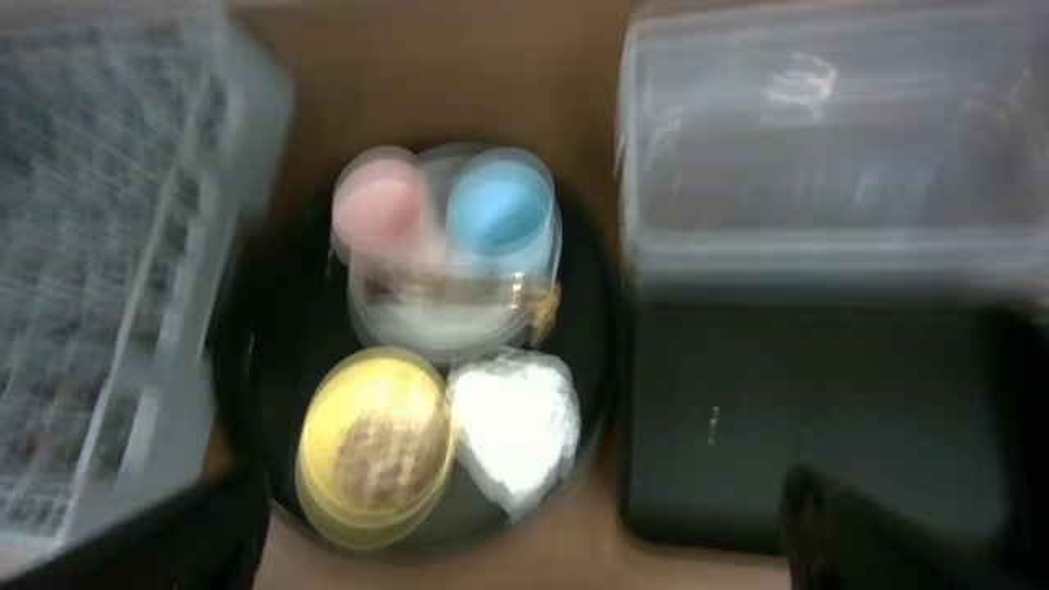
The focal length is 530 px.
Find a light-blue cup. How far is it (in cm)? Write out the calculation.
Position in the image: (500, 202)
Edge pixels: (447, 205), (553, 212)
Apparent size = √((553 − 447)² + (212 − 205)²) = 106 px
True size ≈ 7.9 cm
Distance from the camera = focal length × true size ÷ apparent size = 530 × 7.9 ÷ 106 = 39.5 cm
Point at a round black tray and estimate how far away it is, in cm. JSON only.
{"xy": [282, 330], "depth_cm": 48.6}
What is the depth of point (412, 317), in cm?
46.1
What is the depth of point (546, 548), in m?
0.391
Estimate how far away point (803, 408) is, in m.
0.382
